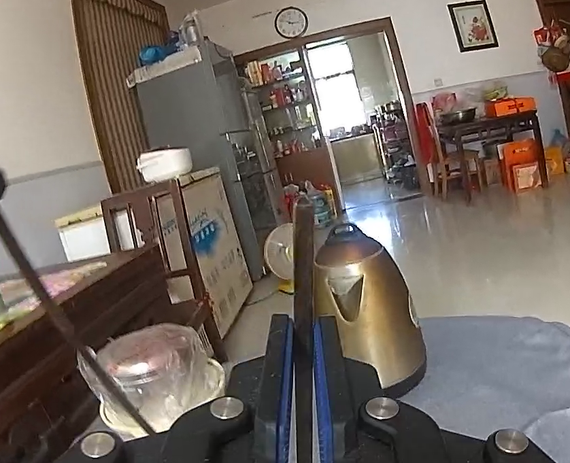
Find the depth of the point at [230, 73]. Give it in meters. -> Around 3.191 m.
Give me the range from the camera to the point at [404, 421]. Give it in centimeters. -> Around 7.5 cm.
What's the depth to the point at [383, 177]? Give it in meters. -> Around 4.841 m.
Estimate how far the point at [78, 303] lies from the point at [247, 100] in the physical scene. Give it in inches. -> Around 135.6 in.
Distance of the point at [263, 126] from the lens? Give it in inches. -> Around 167.5 in.
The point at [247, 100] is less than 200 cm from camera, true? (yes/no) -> No.
